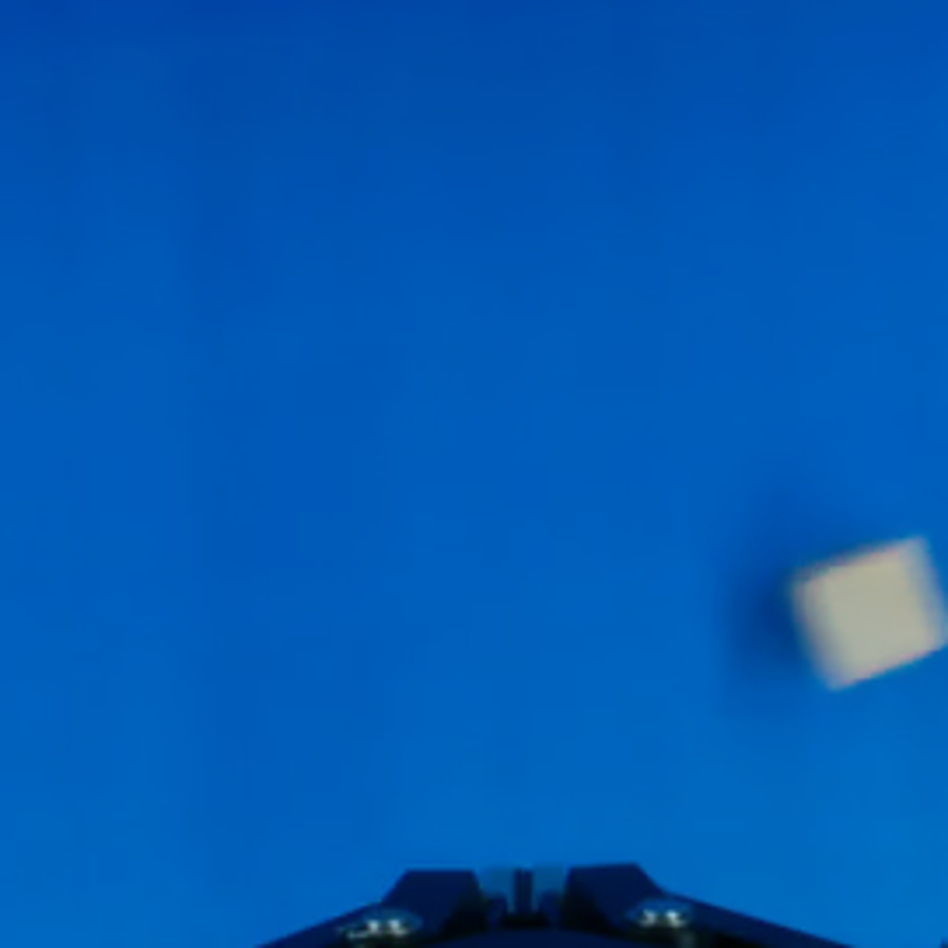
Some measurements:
Before the grasp: does the block located at <865, 596> fit within a 5.8 centimeters grip aperture? Reply YES or NO. YES
